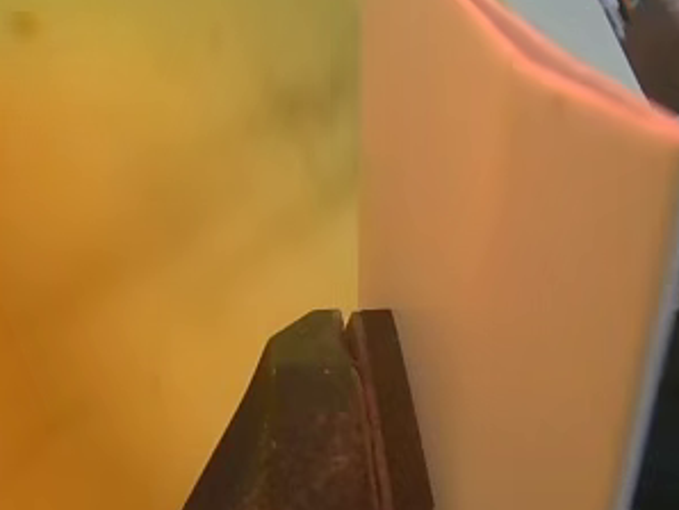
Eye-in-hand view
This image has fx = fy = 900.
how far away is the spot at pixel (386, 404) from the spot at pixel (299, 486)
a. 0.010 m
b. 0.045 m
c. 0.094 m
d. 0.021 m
a.

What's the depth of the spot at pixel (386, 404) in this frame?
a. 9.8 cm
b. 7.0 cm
b.

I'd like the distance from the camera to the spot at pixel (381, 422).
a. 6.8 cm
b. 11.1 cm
a.

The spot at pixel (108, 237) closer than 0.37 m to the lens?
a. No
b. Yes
b.

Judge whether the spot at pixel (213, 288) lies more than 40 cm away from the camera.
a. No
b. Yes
a.

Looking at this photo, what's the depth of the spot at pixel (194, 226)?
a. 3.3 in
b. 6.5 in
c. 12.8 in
b.

